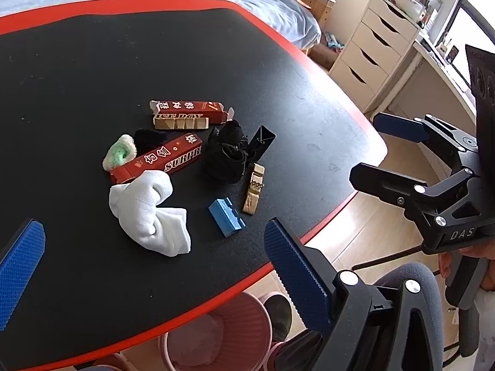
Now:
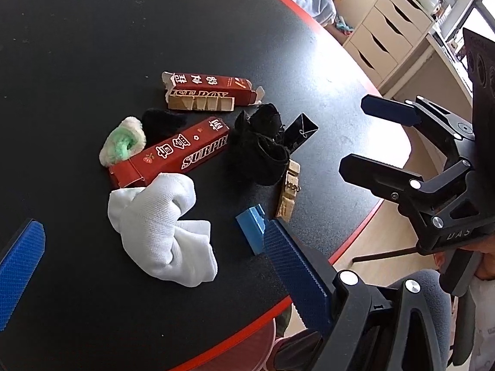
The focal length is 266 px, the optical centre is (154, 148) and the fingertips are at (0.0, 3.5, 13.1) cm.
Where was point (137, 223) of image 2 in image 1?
[128, 204]
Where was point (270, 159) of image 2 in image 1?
[232, 161]
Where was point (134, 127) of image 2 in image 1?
[127, 142]
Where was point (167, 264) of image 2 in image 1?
[151, 234]
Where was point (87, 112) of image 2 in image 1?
[92, 132]
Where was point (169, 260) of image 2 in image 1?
[152, 232]
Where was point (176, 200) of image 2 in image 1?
[155, 187]
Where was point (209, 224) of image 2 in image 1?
[186, 211]
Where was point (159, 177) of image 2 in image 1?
[144, 173]
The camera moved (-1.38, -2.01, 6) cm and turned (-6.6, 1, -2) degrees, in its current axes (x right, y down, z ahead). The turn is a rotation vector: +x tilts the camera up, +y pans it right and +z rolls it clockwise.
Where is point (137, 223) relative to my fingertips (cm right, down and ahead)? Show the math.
Same point in image 1: (128, 204)
Lens distortion: small
Corrected for the turn = (128, 204) rotated by (6.6, -1, 2) degrees = (122, 172)
Disparity in y = 172 - 223 = -51 px
Pixels from centre = 172 - 148 = 24 px
Depth = (focal length × move down - pixels from centre × move ahead) / disparity = (266 × (-2.01) - 24 × 6) / (-51) = (-534.66 - 144) / (-51) = -678.66 / (-51) = 13.3 cm
Right of the camera = (x - centre x) × depth / focal length = (137 - 154) × 13.3 / 266 = -0.9 cm
Down from the camera = (y - centre y) × depth / focal length = (223 - 148) × 13.3 / 266 = 3.8 cm
From the fingertips = (right, down, depth) - fingertips = (-0.9, 3.8, 13.3) - (0.0, 3.5, 13.1) = (-0.9, 0.3, 0.2) cm
Between the fingers? yes
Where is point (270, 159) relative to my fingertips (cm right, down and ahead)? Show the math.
Same point in image 1: (232, 161)
Lens distortion: too large to triangulate
Depth ≈ 16.3 cm
Right of the camera ≈ 7.6 cm
Down from the camera ≈ 0.7 cm
From the fingertips = (right, down, depth) - fingertips = (7.6, 0.7, 16.3) - (0.0, 3.5, 13.1) = (7.6, -2.8, 3.2) cm
Between the fingers? no
